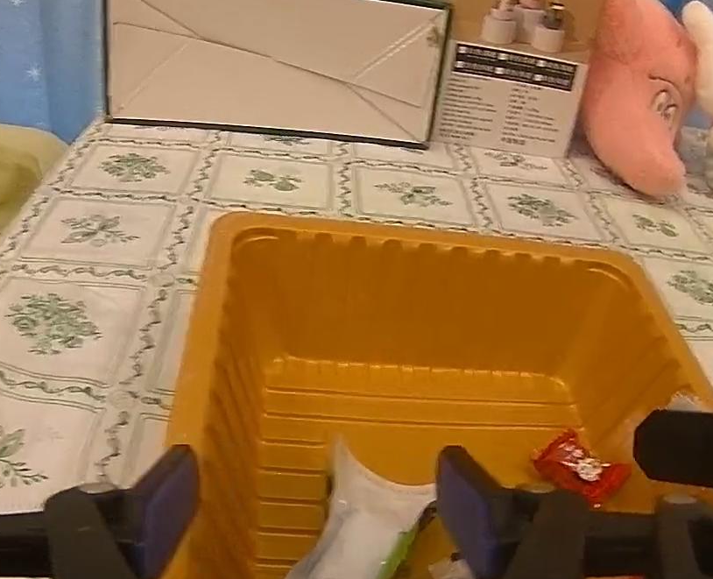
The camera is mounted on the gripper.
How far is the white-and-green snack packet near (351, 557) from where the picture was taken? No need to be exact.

Estimated at 19 cm.

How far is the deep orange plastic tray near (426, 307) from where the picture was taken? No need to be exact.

Estimated at 32 cm.

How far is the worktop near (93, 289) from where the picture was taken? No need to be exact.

Estimated at 34 cm.

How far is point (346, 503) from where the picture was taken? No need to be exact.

Estimated at 21 cm.

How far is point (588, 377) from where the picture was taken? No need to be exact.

Estimated at 32 cm.

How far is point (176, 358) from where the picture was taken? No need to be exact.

Estimated at 31 cm.

